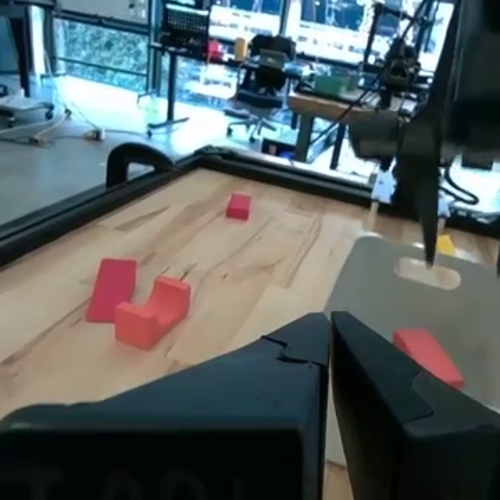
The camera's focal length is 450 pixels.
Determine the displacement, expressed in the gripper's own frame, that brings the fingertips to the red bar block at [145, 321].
left: 0.116 m, down: 0.105 m and forward: 0.199 m
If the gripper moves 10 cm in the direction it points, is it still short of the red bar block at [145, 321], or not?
yes
